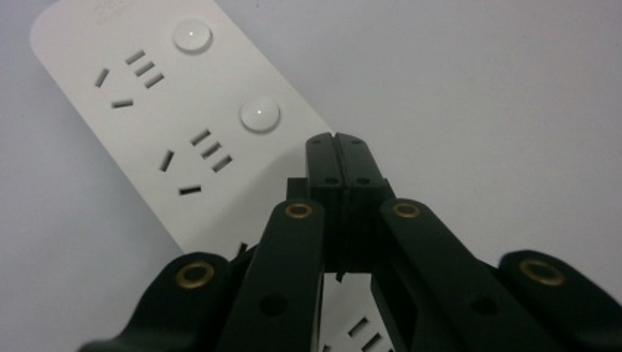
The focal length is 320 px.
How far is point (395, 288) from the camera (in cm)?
7.1
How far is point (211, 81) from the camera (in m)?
0.122
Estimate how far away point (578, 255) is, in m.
0.144
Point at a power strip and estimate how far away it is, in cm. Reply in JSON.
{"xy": [200, 119], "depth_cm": 11.8}
